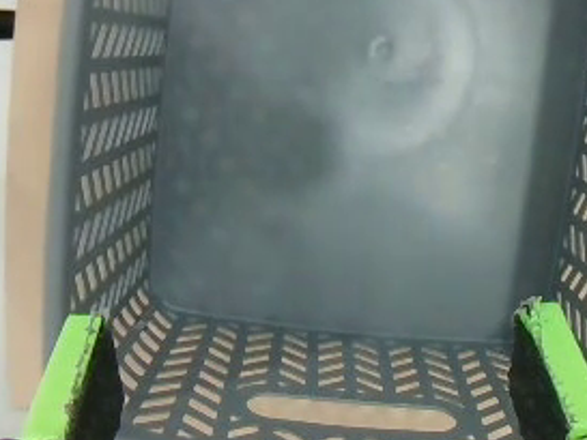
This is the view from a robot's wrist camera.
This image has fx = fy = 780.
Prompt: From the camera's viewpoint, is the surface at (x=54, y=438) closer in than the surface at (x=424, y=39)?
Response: yep

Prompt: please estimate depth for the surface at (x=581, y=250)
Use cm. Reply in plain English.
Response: Close to 34.6 cm.

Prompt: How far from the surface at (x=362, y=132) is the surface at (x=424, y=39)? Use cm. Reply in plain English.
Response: Straight line: 5.2 cm.

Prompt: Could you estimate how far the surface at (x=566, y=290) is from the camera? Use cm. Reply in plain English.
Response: About 36.1 cm from the camera.

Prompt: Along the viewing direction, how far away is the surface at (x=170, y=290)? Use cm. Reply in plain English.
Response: 38.7 cm, roughly.

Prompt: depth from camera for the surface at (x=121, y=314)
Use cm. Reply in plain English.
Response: I'd say 34.2 cm.

